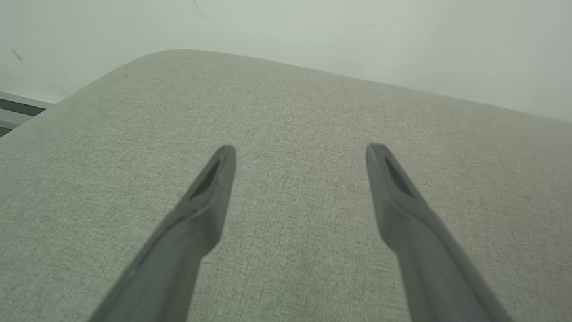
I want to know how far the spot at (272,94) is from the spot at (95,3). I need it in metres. 0.505 metres.
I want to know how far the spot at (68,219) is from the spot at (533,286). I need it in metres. 0.308 metres.
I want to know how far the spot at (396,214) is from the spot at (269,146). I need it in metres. 0.207 metres.
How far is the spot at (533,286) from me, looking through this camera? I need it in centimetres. 19.8 centimetres.
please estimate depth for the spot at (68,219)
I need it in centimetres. 21.5 centimetres.
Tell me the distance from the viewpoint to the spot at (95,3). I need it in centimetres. 61.7 centimetres.
